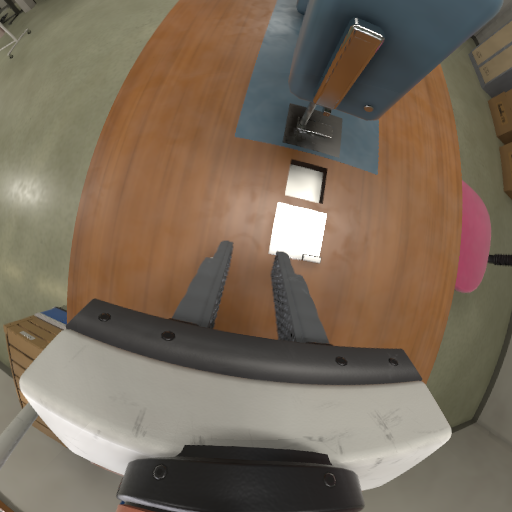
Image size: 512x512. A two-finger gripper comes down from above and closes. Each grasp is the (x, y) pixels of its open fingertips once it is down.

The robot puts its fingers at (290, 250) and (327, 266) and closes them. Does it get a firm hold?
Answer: Yes

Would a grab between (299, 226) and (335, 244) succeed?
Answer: No

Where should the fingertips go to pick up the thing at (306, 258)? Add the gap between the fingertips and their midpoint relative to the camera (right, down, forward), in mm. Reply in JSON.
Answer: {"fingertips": [[305, 272], [313, 244]], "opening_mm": 30, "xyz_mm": [58, 3, 247]}

